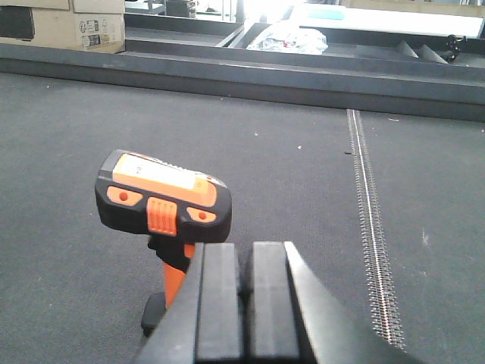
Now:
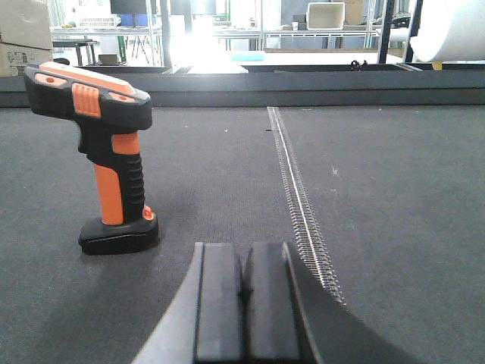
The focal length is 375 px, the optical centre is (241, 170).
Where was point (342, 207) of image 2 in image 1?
[432, 307]
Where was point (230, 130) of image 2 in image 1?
[304, 148]
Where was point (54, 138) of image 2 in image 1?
[121, 137]
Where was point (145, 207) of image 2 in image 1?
hidden
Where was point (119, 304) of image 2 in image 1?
out of view
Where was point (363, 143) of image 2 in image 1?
[461, 191]
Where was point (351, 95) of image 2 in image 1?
[449, 108]
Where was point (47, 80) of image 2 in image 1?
[120, 196]
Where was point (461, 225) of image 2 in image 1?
out of view
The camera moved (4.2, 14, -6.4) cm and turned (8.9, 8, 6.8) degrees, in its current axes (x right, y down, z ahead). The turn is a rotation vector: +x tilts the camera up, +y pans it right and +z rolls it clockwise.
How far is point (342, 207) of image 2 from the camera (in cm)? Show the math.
Match in image 1: (432, 307)
Lens distortion: small
Without the rotation = (432, 307) rotated by (-8.9, -8, -6.8) degrees = (398, 345)
Parallax in y = 345 - 207 = 138 px
Pixels from centre = 345 - 170 = 175 px
Depth = (focal length * move down - pixels from centre * move ahead) / parallax = (375 * 14 - 175 * (-6.4)) / 138 = (5250 - (-1120)) / 138 = 6370 / 138 = 46.2 cm
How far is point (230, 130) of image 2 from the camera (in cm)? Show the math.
Match in image 1: (304, 148)
Lens distortion: small
Without the rotation = (304, 148) rotated by (-8.9, -8, -6.8) degrees = (252, 202)
Parallax in y = 202 - 130 = 72 px
Pixels from centre = 202 - 170 = 32 px
Depth = (focal length * move down - pixels from centre * move ahead) / parallax = (375 * 14 - 32 * (-6.4)) / 72 = (5250 - (-204.8)) / 72 = 5454.8 / 72 = 75.8 cm
